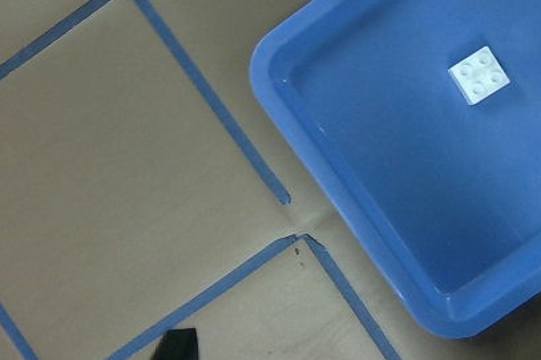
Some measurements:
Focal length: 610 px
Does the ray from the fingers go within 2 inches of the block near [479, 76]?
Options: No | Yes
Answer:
No
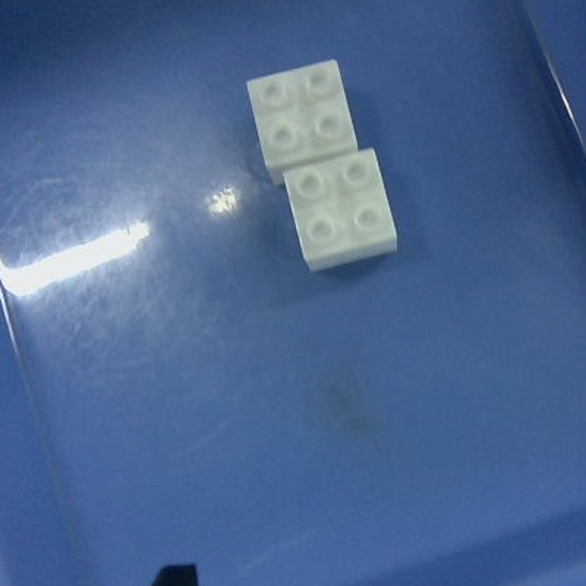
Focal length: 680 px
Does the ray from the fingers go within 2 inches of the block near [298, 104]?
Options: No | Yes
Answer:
No
